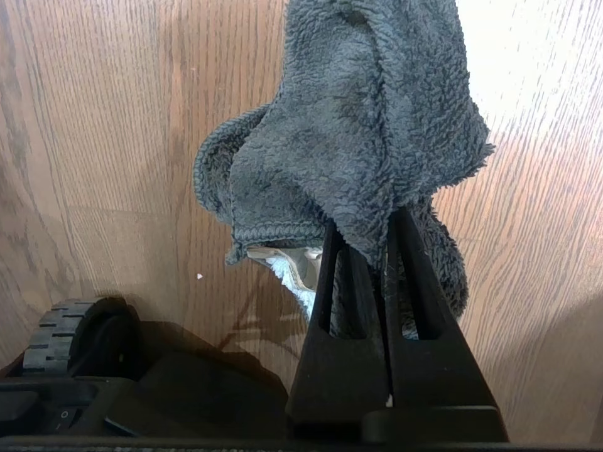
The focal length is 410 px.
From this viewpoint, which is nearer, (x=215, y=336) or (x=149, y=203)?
(x=149, y=203)

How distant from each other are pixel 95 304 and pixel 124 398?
16.8 cm

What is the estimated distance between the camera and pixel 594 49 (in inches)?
15.47

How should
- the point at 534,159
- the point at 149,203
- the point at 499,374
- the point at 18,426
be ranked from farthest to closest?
1. the point at 499,374
2. the point at 149,203
3. the point at 534,159
4. the point at 18,426

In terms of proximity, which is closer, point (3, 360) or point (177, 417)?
point (177, 417)

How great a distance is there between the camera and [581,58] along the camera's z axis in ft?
1.305

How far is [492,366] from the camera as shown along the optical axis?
564 millimetres

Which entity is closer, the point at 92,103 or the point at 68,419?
the point at 68,419

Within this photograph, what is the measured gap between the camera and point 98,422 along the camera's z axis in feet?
1.130

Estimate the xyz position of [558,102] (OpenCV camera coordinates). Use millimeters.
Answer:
(280, -135, 416)

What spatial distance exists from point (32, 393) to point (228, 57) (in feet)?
1.213

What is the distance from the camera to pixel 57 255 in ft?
1.794

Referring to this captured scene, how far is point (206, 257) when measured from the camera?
1.733ft

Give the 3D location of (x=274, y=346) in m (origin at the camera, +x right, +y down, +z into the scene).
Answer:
(-0.040, 0.169, 0.577)

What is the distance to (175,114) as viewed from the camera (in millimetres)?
458

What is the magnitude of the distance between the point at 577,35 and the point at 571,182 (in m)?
0.162

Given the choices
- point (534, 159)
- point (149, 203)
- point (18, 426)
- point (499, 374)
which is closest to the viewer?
point (18, 426)

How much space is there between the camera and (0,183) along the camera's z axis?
51.1cm

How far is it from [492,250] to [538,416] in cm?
31.6

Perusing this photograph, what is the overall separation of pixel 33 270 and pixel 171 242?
0.196m

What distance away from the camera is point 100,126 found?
0.471 metres

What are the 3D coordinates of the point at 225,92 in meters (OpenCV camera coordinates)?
(-0.083, -0.145, 0.444)

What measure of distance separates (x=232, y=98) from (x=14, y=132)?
10.07 inches
